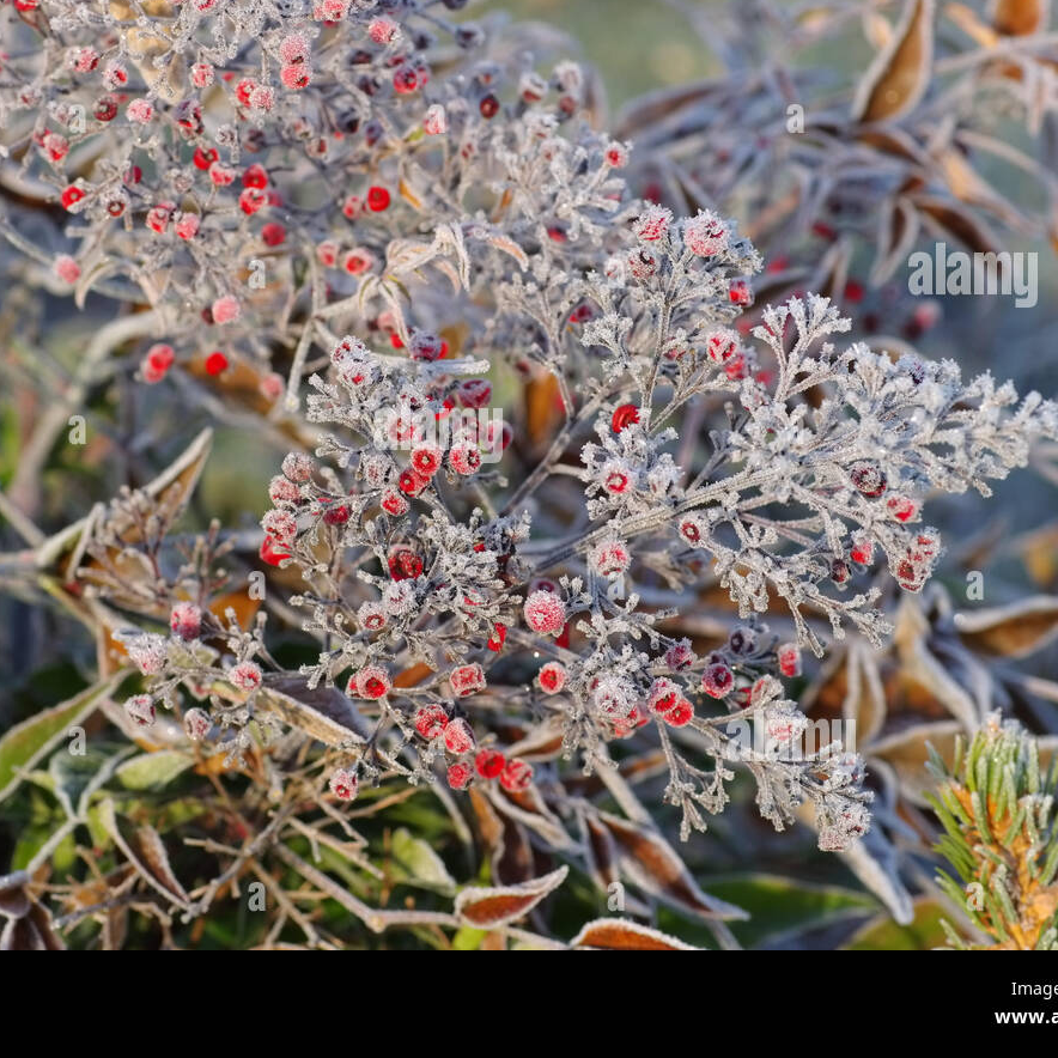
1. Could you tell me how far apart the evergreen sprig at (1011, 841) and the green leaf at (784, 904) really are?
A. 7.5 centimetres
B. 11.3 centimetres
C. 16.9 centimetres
A.
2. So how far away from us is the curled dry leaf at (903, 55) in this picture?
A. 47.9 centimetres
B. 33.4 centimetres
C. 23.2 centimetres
A.
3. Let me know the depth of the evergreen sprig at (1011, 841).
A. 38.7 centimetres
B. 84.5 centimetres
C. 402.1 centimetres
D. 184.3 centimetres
A.
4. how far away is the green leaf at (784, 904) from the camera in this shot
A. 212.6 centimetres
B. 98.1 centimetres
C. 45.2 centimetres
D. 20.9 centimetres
C.
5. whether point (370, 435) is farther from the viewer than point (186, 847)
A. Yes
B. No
B.
